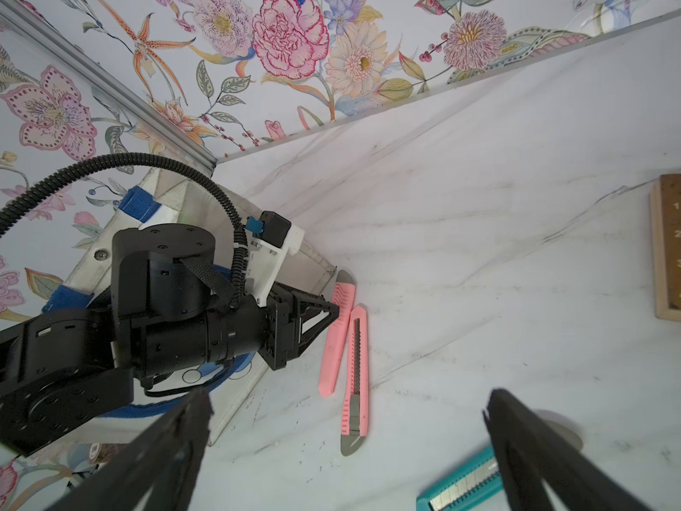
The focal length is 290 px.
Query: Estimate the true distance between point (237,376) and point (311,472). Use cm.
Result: They're about 15.9 cm apart.
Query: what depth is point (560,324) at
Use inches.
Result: 11.1 in or so.
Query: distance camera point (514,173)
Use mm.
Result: Point (514,173) sits about 360 mm away.
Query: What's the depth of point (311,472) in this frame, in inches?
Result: Its depth is about 14.1 in.
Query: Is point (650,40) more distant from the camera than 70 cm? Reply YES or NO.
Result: NO
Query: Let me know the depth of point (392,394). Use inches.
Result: The camera is 13.4 in from point (392,394).
